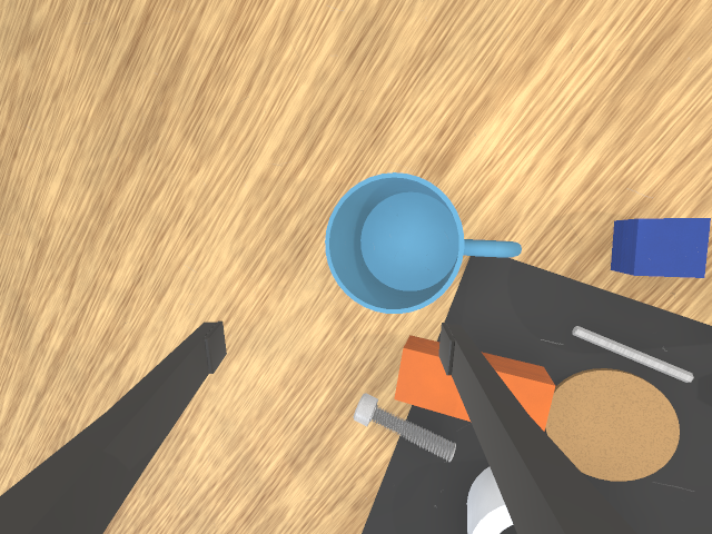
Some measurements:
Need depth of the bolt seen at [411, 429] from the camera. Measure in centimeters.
29.2 centimeters.
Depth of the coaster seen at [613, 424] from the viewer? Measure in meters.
0.258 meters.
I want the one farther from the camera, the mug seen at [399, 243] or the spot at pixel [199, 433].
The spot at pixel [199, 433].
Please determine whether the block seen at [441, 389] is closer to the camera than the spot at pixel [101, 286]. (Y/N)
Y.
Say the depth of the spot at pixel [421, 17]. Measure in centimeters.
27.7 centimeters.
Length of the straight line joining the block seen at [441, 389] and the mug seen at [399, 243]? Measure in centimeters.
12.1 centimeters.
